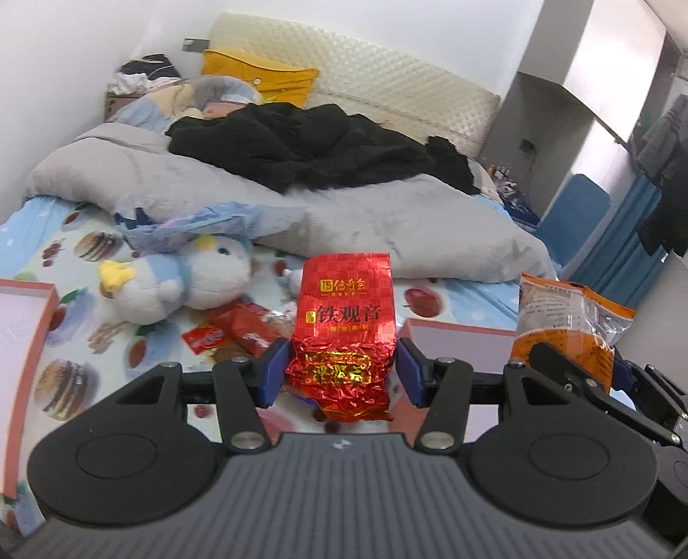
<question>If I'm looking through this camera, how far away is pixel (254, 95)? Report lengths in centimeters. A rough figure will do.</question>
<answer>124</answer>
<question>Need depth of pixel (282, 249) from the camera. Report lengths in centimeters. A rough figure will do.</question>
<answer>65</answer>
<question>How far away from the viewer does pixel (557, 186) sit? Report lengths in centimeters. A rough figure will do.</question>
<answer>167</answer>
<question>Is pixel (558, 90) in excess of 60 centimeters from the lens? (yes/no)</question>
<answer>yes</answer>
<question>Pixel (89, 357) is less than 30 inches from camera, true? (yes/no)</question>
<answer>yes</answer>
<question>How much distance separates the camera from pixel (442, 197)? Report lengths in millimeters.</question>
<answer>916</answer>
